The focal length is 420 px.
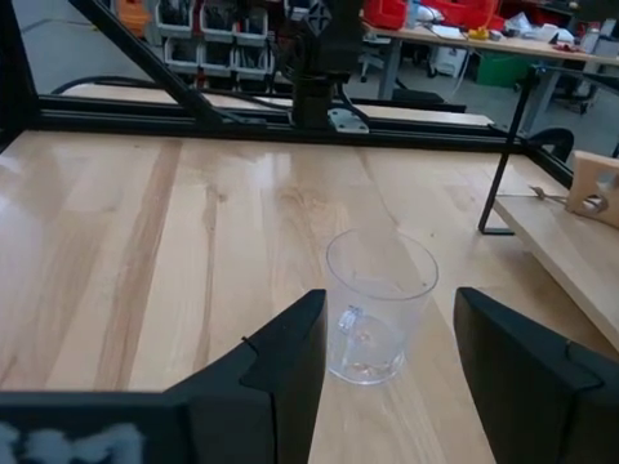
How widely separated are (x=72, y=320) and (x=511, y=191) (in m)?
0.51

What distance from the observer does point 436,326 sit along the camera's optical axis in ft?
1.09

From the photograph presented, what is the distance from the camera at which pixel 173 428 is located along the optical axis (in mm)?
36

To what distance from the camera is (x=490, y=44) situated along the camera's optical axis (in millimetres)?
2116

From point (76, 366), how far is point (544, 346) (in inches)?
11.38

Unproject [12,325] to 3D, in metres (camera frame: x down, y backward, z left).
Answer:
(0.063, -0.300, 0.200)

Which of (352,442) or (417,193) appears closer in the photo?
(352,442)

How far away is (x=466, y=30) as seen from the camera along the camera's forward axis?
2.21 m

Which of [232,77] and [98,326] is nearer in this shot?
[98,326]

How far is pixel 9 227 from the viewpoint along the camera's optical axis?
1.268 ft

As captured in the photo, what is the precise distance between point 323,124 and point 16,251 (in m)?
0.39

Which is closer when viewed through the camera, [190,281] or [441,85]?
[190,281]

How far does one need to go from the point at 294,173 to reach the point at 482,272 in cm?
25.4

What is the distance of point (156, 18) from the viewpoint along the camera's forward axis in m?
1.96

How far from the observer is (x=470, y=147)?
0.64 metres

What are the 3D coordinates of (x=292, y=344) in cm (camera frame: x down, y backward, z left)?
(2.0, -7.3, 0.3)

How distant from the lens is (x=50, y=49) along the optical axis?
337.3 cm
